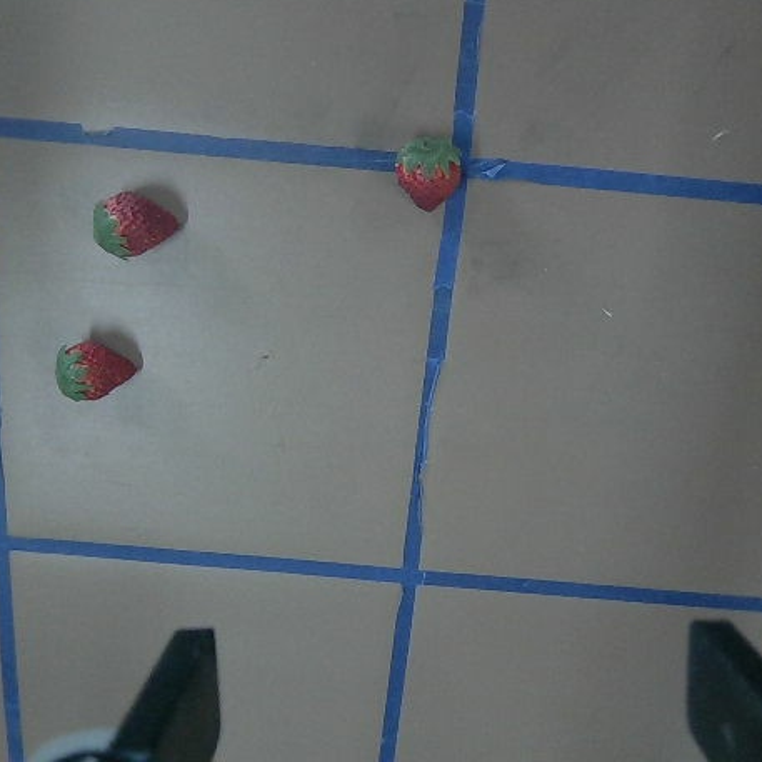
Current distance from fingertips to the strawberry at <429, 162> in m? Roughly is fine. Number only.
0.25
